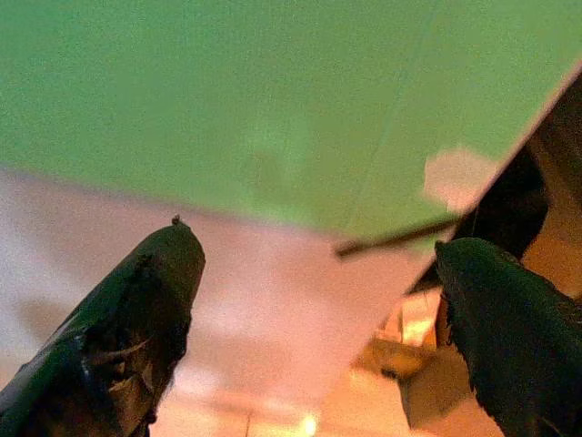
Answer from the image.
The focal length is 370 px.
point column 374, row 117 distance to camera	21.5 cm
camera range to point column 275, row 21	18.3 cm
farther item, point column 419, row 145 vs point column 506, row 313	Point column 419, row 145
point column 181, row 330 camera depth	7.9 cm
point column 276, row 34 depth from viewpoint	18.7 cm
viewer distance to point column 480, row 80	19.2 cm
